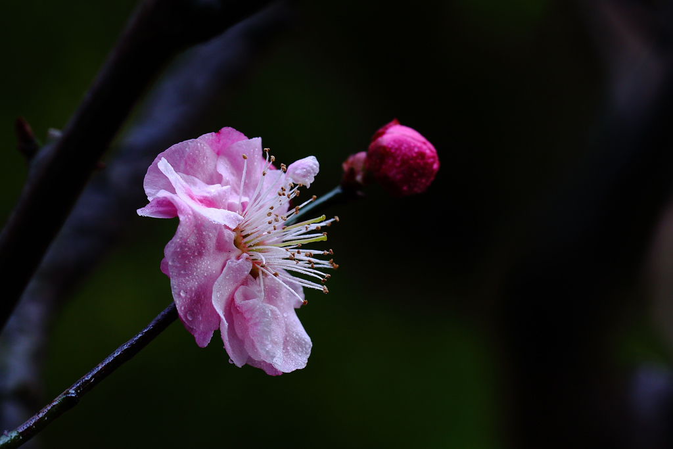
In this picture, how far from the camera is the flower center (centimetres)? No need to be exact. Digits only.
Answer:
8
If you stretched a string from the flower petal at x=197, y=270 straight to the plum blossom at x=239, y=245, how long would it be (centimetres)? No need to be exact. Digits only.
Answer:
1
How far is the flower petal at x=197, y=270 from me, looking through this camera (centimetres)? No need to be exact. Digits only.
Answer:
7
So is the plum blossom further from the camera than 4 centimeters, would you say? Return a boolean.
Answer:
true
